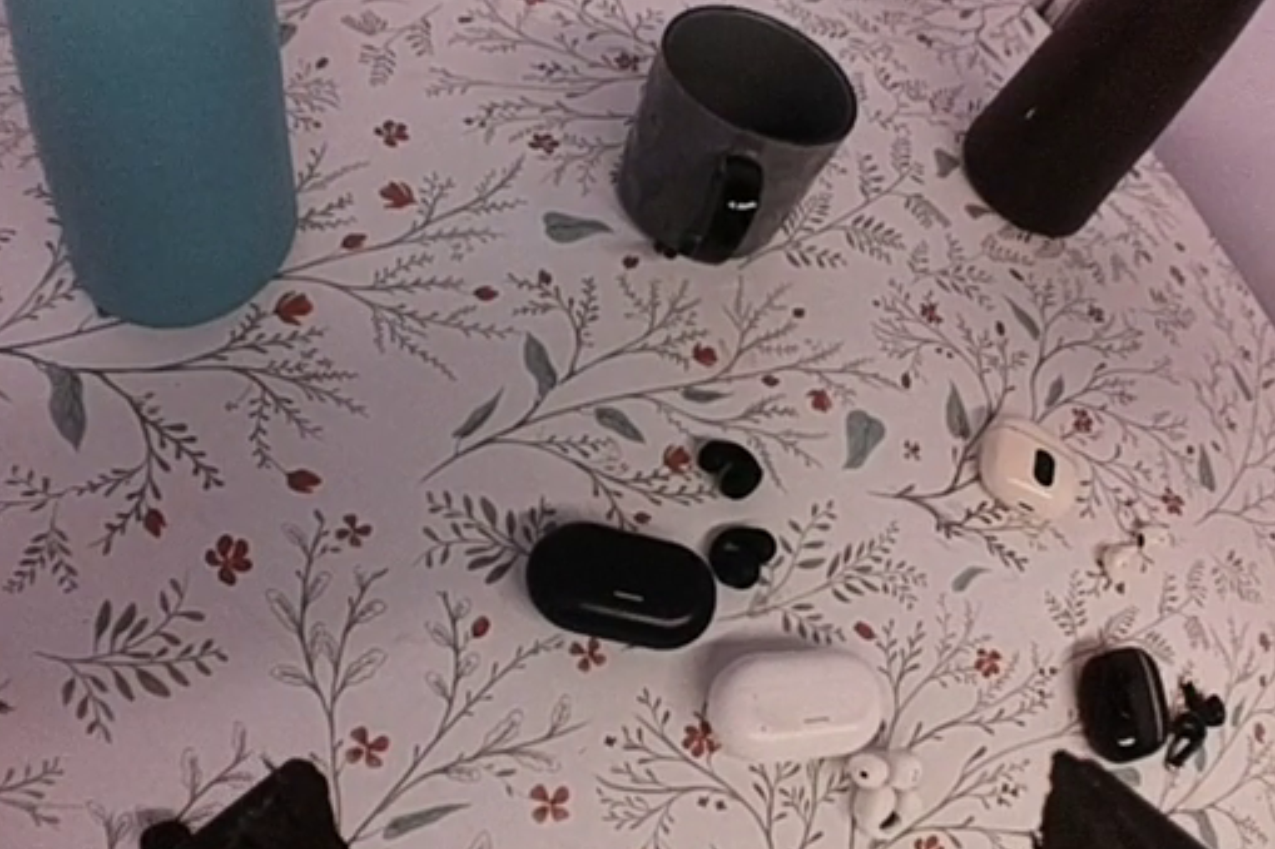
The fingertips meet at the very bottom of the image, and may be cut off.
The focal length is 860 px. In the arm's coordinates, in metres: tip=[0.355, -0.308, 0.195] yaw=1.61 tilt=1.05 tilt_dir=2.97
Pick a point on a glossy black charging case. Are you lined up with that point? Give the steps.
Glossy black charging case: pixel (602, 582)
Going straight down, the gripper lands at: (489, 845)
Offset right in the picture ~ 0.029 m
Offset up in the picture ~ 0.089 m
Picture right, in the arm's axes = (cos(yaw), sin(yaw)) = (cos(1.61), sin(1.61)) = (-0.039, 0.999)
Picture up, in the arm's axes = (-sin(yaw), cos(yaw)) = (-0.999, -0.039)
Move = offset right * picture right + offset up * picture up = 0.029 * (-0.039, 0.999) + 0.089 * (-0.999, -0.039) = (-0.090, 0.026) m
Target = tip + move = (0.355, -0.308) + (-0.090, 0.026) = (0.265, -0.282) m
Length of the move = sqrt((-0.090)**2 + 0.026**2) = 0.094 m
Lined up (within 0.02 m)? 0.094 >= 0.02, so no
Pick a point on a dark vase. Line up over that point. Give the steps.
Dark vase: pixel (1098, 93)
Going straight down, the gripper lands at: (489, 845)
Offset right in the picture ~ 0.265 m
Offset up in the picture ~ 0.354 m
Picture right, in the arm's axes = (cos(yaw), sin(yaw)) = (cos(1.61), sin(1.61)) = (-0.039, 0.999)
Picture up, in the arm's axes = (-sin(yaw), cos(yaw)) = (-0.999, -0.039)
Move = offset right * picture right + offset up * picture up = 0.265 * (-0.039, 0.999) + 0.354 * (-0.999, -0.039) = (-0.364, 0.251) m
Target = tip + move = (0.355, -0.308) + (-0.364, 0.251) = (-0.009, -0.057) m
Length of the move = sqrt((-0.364)**2 + 0.251**2) = 0.442 m
Lined up already (within 0.02 m)? 0.442 >= 0.02, so no
